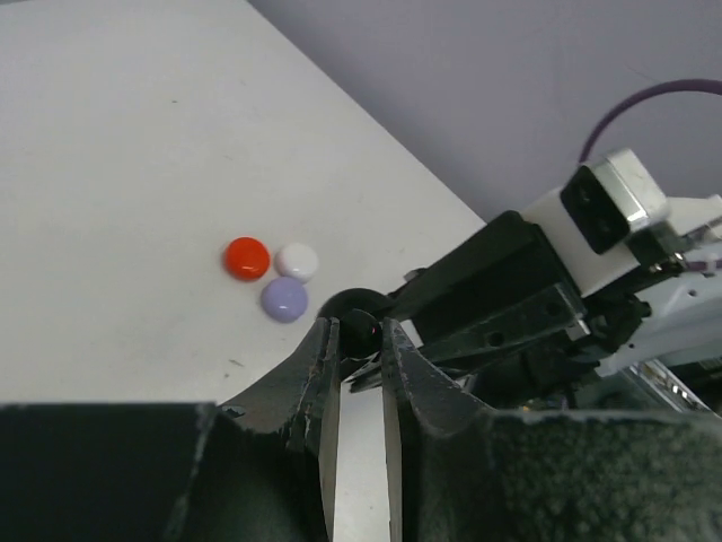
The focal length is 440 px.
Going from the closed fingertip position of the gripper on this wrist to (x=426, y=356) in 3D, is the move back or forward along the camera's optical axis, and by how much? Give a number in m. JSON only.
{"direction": "forward", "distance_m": 0.084}

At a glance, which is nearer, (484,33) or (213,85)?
(213,85)

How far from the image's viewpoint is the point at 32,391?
0.34m

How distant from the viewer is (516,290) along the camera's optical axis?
249 millimetres

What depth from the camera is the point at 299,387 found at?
3.42 inches

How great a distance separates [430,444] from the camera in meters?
0.04

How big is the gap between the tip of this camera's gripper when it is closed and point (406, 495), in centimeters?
8.8

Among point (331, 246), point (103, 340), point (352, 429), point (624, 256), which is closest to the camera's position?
point (624, 256)

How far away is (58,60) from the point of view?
1.614 feet

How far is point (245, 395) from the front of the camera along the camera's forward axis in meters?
0.08

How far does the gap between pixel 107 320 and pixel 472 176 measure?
23.73 inches

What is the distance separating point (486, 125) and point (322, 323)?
2.177ft

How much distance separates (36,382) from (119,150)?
0.26m

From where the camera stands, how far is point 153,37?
584 millimetres

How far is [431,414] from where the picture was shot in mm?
71

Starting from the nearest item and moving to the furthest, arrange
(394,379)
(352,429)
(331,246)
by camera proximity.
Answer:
(394,379) → (352,429) → (331,246)

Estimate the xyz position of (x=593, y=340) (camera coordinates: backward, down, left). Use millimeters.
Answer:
(-349, 52, -185)

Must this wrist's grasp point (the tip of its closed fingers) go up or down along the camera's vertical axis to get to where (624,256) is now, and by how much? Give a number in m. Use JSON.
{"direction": "up", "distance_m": 0.027}

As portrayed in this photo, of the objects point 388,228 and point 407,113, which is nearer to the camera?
point 388,228

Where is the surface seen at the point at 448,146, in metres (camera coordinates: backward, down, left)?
(-0.759, -0.222, -0.149)

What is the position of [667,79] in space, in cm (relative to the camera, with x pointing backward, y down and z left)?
(-57.0, -25.5, -39.9)

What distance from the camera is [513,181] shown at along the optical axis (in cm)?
74.2

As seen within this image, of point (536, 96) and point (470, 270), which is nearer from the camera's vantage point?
point (470, 270)

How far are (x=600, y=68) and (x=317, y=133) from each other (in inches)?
15.84

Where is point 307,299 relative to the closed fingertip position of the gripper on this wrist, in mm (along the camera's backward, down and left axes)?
(-337, 9, 59)

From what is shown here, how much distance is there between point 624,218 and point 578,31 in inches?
20.02

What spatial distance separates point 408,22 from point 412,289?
23.07 inches
